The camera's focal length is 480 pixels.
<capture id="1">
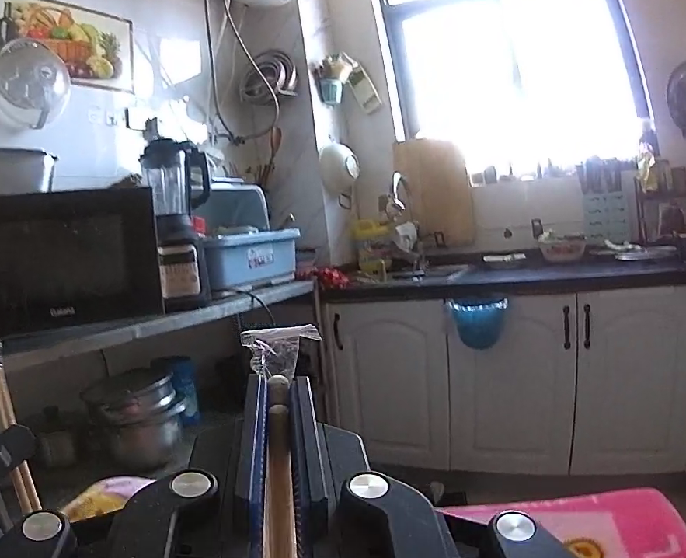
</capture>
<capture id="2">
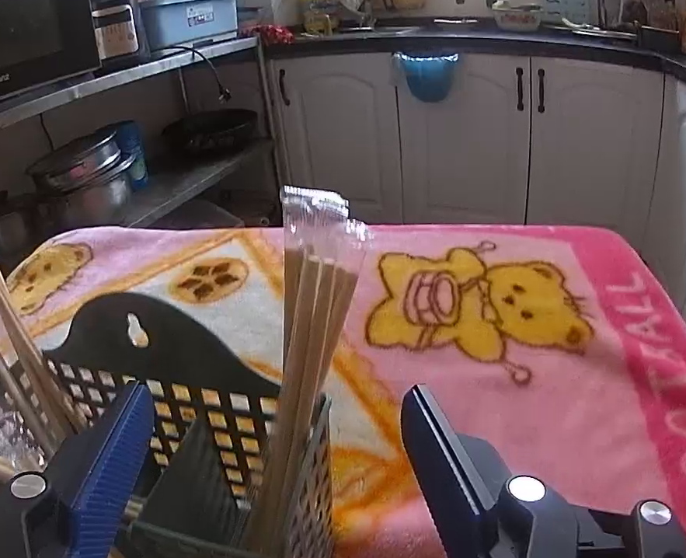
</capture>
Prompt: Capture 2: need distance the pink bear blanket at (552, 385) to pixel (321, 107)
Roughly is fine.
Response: 1.3 meters

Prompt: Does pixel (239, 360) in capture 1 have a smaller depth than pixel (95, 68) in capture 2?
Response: nope

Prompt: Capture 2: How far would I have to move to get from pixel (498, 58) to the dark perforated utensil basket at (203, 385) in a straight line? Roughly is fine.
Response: 1.3 meters

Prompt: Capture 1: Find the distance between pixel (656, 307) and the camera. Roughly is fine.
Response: 1.1 meters

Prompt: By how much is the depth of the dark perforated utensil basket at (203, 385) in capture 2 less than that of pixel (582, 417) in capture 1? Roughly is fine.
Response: 1.1 meters

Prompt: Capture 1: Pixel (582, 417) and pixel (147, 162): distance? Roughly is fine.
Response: 1.4 meters

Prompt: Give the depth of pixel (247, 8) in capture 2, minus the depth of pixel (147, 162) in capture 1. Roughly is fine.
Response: 0.3 meters

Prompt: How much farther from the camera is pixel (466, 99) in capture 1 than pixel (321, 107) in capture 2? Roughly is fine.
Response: 0.5 meters

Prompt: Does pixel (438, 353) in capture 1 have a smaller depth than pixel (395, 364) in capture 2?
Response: nope

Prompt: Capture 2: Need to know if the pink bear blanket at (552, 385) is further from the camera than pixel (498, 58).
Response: nope

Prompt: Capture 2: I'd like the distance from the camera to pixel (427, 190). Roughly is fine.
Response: 1.5 meters

